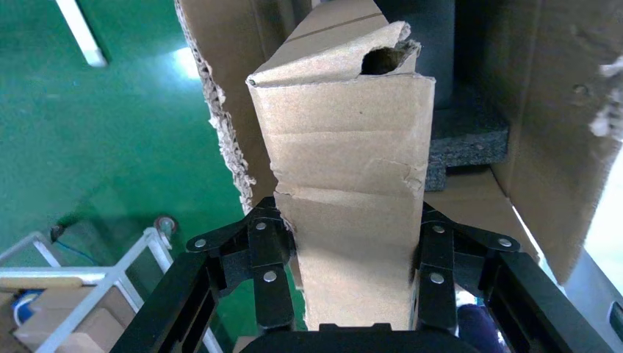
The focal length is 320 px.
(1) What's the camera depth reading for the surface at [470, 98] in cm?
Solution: 43.6 cm
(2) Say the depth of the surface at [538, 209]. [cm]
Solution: 32.8 cm
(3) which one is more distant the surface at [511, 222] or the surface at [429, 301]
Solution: the surface at [511, 222]
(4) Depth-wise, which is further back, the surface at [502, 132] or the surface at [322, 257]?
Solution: the surface at [502, 132]
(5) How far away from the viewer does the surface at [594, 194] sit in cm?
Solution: 24.1 cm
